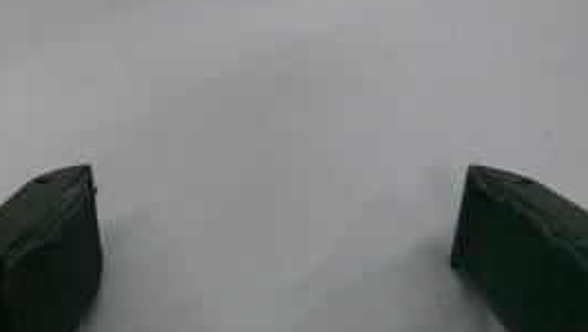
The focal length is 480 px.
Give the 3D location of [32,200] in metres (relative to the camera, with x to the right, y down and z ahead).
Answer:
(-0.043, 0.006, 0.074)

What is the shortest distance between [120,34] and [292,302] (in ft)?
0.289

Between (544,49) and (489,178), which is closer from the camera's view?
(489,178)

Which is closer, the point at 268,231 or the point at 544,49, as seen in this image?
the point at 268,231

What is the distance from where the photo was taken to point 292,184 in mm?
116

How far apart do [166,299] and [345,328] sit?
1.51 inches

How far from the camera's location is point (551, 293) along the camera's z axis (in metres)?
0.076

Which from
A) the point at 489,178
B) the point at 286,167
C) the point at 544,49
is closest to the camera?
the point at 489,178

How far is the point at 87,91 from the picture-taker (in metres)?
0.123

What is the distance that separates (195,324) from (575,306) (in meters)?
0.067

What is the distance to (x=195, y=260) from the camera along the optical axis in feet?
0.341

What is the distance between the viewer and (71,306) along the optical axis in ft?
0.255

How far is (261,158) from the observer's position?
0.118m

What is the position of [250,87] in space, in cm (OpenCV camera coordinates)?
(-1.2, -2.1, 12.9)

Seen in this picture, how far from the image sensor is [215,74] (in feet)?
0.426

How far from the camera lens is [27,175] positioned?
110 mm

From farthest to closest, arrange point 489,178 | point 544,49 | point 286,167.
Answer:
point 544,49
point 286,167
point 489,178

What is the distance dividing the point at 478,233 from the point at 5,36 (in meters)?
0.131

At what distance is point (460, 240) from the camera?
99mm

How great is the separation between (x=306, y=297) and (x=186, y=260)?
2.7cm

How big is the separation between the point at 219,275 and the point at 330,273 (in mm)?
24

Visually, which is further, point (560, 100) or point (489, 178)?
point (560, 100)

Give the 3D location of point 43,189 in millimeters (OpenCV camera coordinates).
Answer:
(-43, 4, 79)
